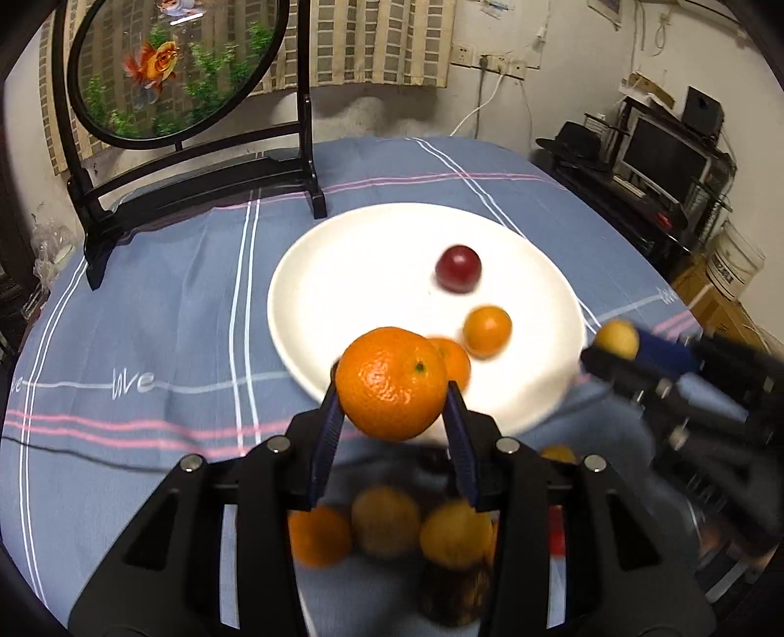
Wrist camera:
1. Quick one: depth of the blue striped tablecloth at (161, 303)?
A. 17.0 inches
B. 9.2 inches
B.
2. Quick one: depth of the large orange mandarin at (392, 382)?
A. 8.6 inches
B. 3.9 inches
B.
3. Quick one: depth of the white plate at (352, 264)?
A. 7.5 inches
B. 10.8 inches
B.
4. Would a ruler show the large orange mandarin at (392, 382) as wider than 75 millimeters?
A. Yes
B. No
B.
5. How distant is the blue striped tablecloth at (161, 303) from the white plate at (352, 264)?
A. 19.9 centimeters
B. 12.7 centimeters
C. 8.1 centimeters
A.
